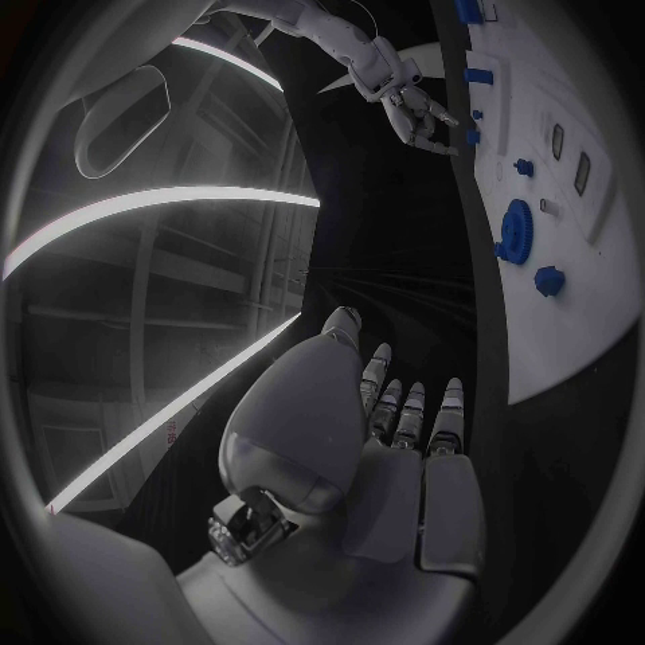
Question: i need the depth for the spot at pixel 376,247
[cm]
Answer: 120.0

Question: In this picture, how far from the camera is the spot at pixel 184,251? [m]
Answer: 1.670

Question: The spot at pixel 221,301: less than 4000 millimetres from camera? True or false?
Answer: true

